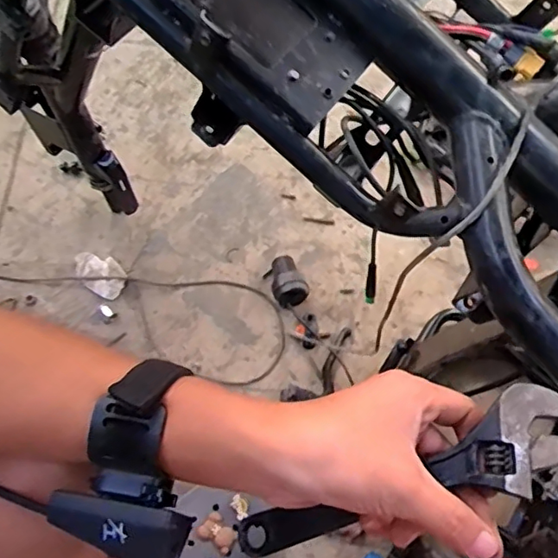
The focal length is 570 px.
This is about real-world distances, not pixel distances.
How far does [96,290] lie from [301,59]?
1.894 feet

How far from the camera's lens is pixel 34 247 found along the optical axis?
2.806ft

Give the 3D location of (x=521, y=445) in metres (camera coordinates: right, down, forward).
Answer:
(0.123, 0.084, 0.289)

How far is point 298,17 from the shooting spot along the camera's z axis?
35.4 cm

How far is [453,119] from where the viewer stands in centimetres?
36.4

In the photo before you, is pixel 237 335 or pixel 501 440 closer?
pixel 501 440

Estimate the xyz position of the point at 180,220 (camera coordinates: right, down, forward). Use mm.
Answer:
(-155, -91, 893)

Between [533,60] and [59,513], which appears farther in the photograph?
[533,60]

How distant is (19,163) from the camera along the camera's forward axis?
2.990 feet

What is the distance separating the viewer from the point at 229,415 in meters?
0.28

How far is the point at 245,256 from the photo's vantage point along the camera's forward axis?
0.87 metres

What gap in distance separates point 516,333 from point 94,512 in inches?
10.08

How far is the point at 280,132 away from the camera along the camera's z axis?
339 millimetres

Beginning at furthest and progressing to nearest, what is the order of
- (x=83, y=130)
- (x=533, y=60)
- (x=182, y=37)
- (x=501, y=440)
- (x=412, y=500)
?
(x=83, y=130) > (x=533, y=60) > (x=182, y=37) > (x=501, y=440) > (x=412, y=500)

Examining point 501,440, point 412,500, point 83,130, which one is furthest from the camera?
point 83,130

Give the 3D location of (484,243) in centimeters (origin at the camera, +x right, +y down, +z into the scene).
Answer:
(12.1, -2.1, 33.6)

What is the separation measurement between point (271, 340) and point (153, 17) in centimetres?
54.6

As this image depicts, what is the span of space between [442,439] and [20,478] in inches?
9.27

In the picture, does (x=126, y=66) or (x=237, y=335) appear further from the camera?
(x=126, y=66)

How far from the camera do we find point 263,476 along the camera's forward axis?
0.887ft

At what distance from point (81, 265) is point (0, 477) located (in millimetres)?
552

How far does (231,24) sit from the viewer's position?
33.8 centimetres

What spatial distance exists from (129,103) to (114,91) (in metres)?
0.03
